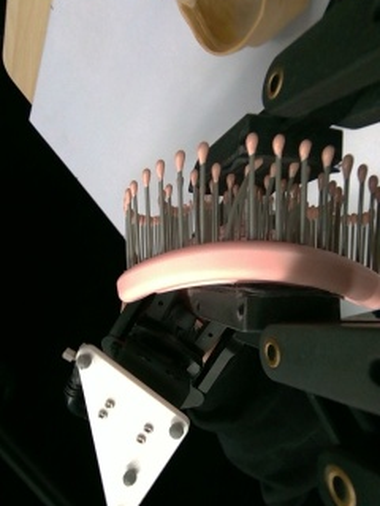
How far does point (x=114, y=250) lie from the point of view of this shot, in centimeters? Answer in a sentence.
The camera is 123.1 cm from point (x=114, y=250).
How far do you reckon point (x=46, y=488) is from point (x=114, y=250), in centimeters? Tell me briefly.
approx 73.9 cm
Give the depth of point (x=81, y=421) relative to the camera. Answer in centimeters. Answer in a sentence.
Point (x=81, y=421) sits about 97.9 cm away.
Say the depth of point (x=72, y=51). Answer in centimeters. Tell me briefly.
43.7 cm.
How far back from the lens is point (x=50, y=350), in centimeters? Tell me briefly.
100.7 cm.
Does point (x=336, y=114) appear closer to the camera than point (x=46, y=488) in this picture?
Yes
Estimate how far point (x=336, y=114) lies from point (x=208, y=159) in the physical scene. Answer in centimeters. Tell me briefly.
About 3.7 cm apart.
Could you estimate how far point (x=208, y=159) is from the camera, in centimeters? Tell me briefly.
10.0 cm or so.
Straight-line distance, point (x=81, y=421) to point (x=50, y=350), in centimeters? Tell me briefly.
Straight line: 22.9 cm.
